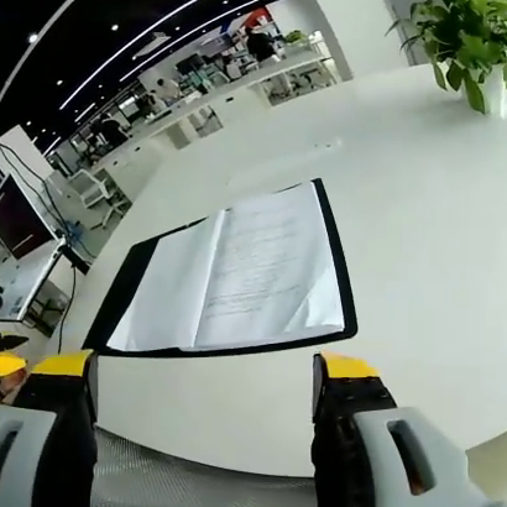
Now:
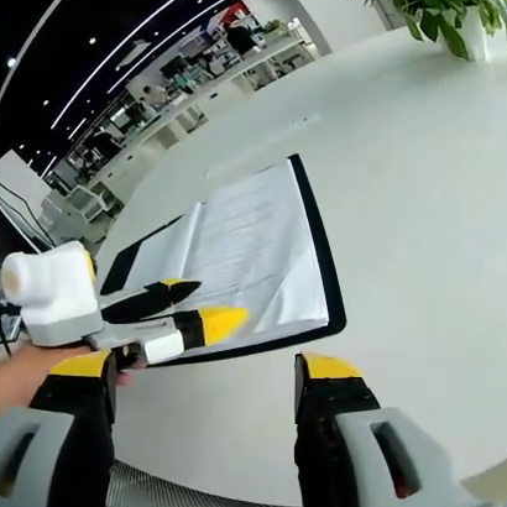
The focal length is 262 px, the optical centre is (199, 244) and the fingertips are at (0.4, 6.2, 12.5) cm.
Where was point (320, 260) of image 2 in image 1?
[339, 276]
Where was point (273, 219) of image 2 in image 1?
[299, 236]
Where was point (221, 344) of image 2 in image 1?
[252, 340]
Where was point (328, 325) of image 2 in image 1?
[343, 331]
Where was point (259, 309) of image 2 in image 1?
[287, 314]
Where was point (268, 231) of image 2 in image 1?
[294, 247]
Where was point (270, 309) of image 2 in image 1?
[297, 314]
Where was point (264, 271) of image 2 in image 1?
[291, 281]
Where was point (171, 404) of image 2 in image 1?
[192, 391]
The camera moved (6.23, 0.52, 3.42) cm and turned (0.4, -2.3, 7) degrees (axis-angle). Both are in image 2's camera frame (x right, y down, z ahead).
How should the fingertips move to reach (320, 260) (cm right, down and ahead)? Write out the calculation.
In image 1: (339, 276)
Lens distortion: too large to triangulate
Depth by eye: about 23.6 cm
Right of the camera: about 11.8 cm
Down from the camera: about 1.6 cm
Offset = (right, down, depth) - fingertips = (11.8, 1.6, 23.6) - (0.4, 6.2, 12.5) = (11.4, -4.6, 11.1) cm
Between the fingers? no
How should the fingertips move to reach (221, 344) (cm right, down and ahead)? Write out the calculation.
In image 1: (252, 340)
Lens distortion: small
Corrected for the turn = (252, 340) rotated by (-0.4, 2.3, -7) degrees = (275, 335)
Shift in x = 275 - 221 = 54 px
Pixels from centre = 275 - 199 = 76 px
Depth = (focal length * move right - pixels from centre * move ahead) / shift = (262 * 6.23 - 76 * 3.42) / 54 = (1632.26 - 259.92) / 54 = 1372.34 / 54 = 25.4 cm
Right of the camera: about 2.3 cm
Down from the camera: about 10.3 cm
Offset = (right, down, depth) - fingertips = (2.3, 10.3, 25.4) - (0.4, 6.2, 12.5) = (1.9, 4.1, 12.9) cm
Between the fingers? no
